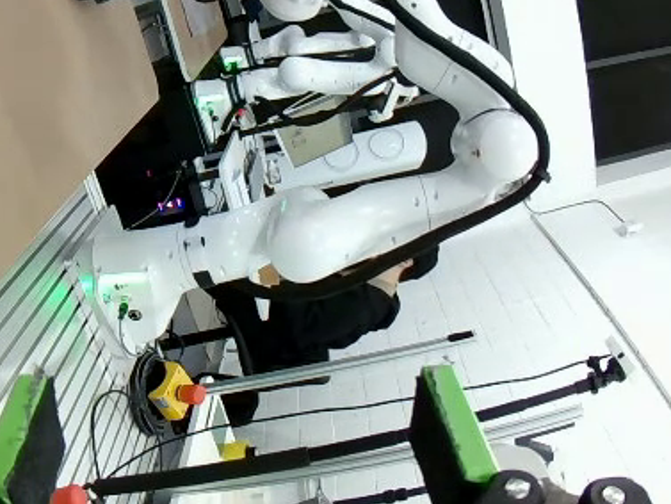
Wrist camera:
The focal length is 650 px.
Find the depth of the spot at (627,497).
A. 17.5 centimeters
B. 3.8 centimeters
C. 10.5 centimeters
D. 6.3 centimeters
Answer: C
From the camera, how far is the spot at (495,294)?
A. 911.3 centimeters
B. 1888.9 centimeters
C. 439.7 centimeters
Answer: C
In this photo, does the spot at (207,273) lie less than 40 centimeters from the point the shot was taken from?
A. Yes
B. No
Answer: B
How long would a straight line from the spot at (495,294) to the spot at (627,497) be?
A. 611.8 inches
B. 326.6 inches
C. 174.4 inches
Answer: C
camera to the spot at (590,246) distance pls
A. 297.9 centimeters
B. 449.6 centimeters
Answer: B
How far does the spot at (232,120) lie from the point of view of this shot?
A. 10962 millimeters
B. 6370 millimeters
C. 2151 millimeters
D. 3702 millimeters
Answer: C
